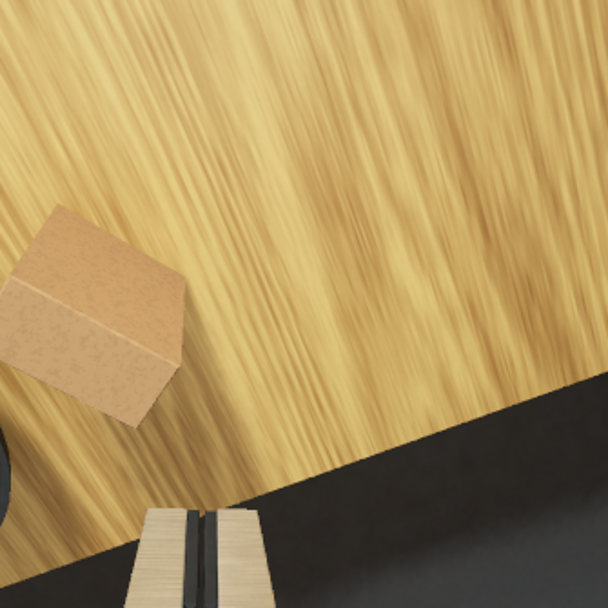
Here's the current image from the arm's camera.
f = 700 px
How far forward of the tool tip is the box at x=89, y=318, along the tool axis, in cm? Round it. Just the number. 11
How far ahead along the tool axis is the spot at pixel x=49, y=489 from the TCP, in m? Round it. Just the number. 0.19
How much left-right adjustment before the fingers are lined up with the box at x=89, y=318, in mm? 40 left
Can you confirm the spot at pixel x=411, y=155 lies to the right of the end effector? Yes
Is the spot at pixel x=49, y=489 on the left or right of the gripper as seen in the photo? left
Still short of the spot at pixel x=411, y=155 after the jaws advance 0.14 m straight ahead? Yes
